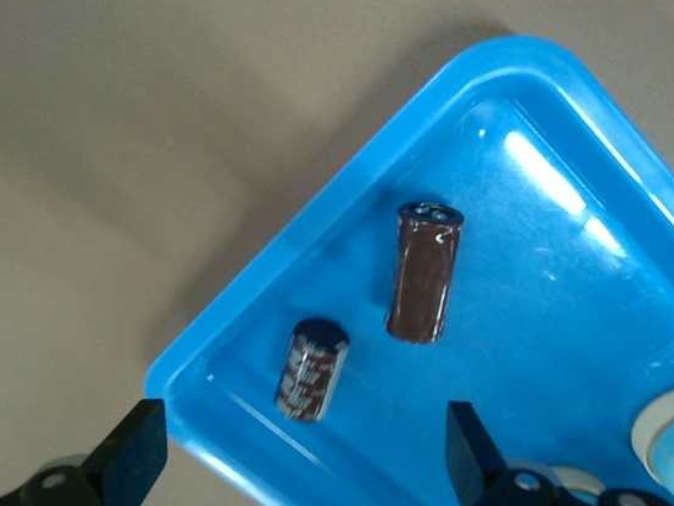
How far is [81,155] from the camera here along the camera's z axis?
0.233 m

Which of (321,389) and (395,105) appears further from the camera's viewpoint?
(321,389)

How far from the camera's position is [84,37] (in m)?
0.211

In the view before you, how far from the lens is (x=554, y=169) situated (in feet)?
0.707

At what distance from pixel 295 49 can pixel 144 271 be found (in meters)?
0.139

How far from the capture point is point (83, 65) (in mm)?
216

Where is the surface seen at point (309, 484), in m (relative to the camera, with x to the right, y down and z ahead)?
(-0.017, 0.138, 0.286)

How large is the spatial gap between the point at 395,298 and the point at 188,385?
12.4cm

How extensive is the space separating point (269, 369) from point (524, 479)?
18.5cm

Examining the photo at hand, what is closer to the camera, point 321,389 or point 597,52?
point 597,52

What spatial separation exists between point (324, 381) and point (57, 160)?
0.565 ft

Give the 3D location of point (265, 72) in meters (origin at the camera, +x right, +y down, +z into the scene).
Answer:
(-0.032, -0.081, 0.211)

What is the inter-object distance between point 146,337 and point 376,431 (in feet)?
0.472

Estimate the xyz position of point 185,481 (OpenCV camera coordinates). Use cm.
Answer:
(-10.0, 15.1, 31.4)

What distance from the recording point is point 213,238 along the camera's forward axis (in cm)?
24.4

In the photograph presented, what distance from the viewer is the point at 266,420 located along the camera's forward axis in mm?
280

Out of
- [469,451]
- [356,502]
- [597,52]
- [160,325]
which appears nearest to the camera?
[469,451]

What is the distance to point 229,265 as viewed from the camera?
0.250m

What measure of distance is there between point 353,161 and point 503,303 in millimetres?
112

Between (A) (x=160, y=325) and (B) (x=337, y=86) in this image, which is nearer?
(B) (x=337, y=86)

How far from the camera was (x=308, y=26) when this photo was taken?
0.664 feet

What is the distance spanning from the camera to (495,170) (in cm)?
21.7

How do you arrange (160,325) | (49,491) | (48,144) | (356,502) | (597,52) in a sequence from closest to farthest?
(49,491)
(597,52)
(48,144)
(160,325)
(356,502)
